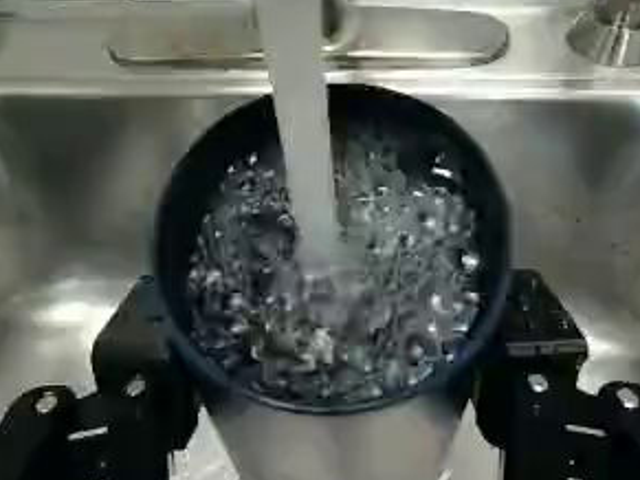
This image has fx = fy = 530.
- Compute the depth of the steady stream located at (298, 89) in camera coordinates. Use metres.
= 0.100
- How far off is pixel (355, 159) from whoever took this picture? Use metres.
= 0.137
- For this image, determine the depth of pixel (603, 397). Use metres.
= 0.125
- Assess if pixel (526, 36) is at a larger distance from the camera than pixel (185, 465). True or false?
= false
- What's the camera's distance to pixel (135, 326)? Use metres.
= 0.128
- Okay, pixel (621, 408) versus pixel (190, 42): which one's closer to the camera?
= pixel (621, 408)
- Tell me the distance between pixel (526, 36) and the steady stream located at (298, 89). Use metres.
= 0.273
